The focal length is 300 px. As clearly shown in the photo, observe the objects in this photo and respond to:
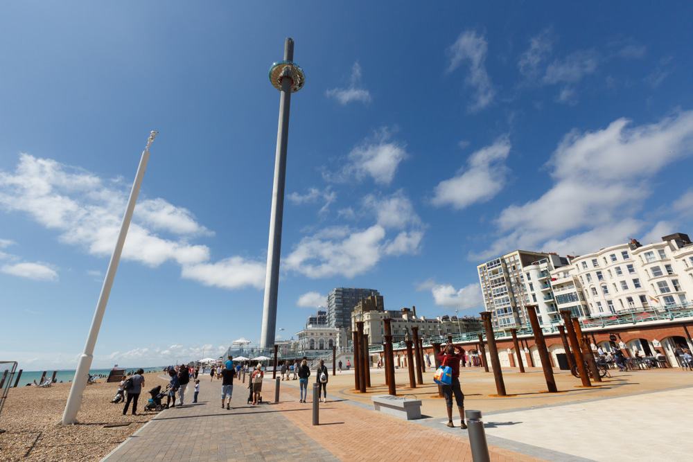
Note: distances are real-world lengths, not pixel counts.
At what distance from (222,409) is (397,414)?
7868 mm

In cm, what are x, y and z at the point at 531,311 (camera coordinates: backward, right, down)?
(-1421, 867, 376)

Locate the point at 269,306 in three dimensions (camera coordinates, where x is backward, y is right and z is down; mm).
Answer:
(-65625, -16692, 16318)

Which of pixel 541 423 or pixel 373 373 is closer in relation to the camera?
pixel 541 423

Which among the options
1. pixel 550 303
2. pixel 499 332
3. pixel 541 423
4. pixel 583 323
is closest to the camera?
pixel 541 423

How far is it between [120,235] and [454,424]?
14.1 meters

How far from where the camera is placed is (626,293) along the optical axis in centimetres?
5156

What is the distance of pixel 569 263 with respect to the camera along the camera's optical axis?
69.5 meters

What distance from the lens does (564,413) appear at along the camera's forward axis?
843 cm

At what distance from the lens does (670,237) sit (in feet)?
161

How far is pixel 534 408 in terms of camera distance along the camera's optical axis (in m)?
9.48

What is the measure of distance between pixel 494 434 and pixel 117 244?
14.6 meters

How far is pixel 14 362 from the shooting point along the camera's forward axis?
10.2 metres

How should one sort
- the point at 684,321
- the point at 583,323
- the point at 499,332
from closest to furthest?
the point at 684,321
the point at 583,323
the point at 499,332

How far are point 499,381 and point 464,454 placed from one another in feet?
27.1

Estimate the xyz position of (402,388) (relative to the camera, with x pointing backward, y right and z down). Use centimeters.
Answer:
(-1898, 349, 983)

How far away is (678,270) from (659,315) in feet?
108

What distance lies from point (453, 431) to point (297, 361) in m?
64.3

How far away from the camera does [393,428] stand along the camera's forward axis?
26.7ft

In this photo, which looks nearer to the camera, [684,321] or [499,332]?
[684,321]

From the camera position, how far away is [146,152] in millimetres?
14008

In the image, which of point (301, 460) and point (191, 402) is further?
point (191, 402)

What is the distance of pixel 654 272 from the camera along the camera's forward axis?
48344 mm
